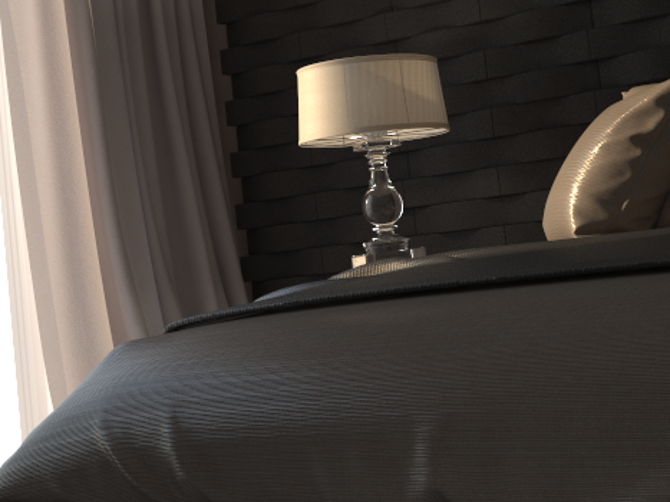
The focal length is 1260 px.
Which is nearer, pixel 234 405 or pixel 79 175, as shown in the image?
pixel 234 405

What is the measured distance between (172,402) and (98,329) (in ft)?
7.59

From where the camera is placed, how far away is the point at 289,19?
4798mm

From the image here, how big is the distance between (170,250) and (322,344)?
2783mm

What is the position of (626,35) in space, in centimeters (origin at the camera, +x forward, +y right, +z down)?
(390, 91, -68)

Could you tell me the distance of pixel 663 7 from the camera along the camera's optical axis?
12.4ft

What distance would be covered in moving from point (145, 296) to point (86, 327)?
10.2 inches

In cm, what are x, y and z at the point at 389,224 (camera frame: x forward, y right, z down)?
(393, 17, -8)

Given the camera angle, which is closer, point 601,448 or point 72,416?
point 601,448

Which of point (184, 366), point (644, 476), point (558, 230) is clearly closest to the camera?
point (644, 476)

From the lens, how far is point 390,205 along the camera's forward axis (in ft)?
12.8

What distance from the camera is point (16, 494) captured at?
2292 millimetres

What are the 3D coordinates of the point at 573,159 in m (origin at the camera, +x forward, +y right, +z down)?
(2.87, 0.54, -0.21)

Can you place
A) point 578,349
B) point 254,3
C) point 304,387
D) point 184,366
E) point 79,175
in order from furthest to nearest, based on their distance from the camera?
point 254,3, point 79,175, point 184,366, point 304,387, point 578,349

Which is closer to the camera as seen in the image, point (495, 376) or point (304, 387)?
point (495, 376)

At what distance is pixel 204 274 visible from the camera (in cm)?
472

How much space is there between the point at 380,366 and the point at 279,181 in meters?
3.01

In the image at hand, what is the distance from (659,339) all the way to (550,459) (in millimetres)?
210

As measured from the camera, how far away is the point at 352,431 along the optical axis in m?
1.85

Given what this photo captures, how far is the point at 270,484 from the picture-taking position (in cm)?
195

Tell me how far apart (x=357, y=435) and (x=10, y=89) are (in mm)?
2746

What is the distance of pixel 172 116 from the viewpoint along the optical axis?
4768 mm

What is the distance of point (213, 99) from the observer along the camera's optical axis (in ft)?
16.5
